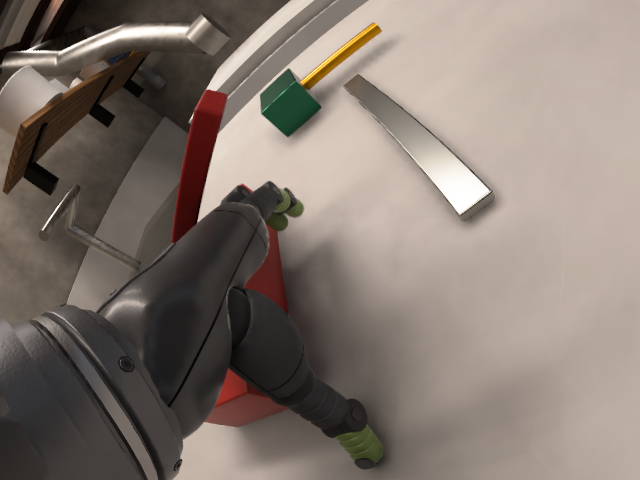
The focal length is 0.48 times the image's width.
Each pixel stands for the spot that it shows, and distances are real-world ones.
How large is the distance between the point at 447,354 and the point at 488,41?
0.275 m

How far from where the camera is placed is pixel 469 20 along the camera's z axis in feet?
0.835

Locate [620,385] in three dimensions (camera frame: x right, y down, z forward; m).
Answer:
(0.119, 0.058, 0.070)

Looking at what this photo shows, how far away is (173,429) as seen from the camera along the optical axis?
0.060 m

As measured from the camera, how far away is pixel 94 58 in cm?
123.5

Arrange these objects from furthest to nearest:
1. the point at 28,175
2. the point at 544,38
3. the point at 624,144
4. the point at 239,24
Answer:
the point at 239,24 > the point at 28,175 > the point at 544,38 > the point at 624,144

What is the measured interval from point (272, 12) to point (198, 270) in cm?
312.7

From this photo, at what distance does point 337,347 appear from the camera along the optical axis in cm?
17.8

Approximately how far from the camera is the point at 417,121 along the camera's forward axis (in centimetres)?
21.8

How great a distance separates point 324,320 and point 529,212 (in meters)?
0.139

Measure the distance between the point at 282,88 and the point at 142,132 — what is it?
2.671 meters

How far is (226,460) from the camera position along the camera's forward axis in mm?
184

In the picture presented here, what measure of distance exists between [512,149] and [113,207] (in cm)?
208.1

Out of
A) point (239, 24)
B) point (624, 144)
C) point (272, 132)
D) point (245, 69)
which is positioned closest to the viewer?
point (624, 144)

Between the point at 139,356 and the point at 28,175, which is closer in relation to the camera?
the point at 139,356

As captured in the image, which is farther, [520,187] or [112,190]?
[112,190]

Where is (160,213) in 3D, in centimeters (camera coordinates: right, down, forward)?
(-86.1, -14.3, 151.0)

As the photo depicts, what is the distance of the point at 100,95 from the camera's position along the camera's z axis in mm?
1645

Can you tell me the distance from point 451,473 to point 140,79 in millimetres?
3467

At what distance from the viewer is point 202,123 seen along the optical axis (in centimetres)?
12.9

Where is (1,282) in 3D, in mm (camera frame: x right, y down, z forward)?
(-1421, 190, 838)

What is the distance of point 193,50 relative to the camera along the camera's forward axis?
4.197ft

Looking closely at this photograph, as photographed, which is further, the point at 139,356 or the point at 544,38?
the point at 544,38
